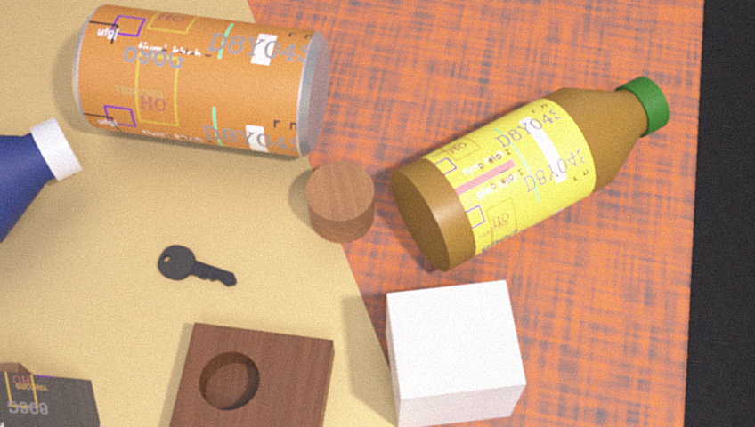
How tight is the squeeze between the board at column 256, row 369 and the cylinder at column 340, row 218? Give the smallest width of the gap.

5.9 centimeters.

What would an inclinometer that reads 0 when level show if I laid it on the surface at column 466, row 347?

0 degrees.

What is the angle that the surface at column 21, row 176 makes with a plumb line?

32 degrees.

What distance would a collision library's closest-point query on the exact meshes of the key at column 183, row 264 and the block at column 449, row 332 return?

8.1 centimeters.

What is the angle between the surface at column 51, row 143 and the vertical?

67 degrees.

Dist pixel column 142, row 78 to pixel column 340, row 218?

12.1 centimeters.

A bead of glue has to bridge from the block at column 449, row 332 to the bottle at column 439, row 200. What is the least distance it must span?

2.1 centimeters.

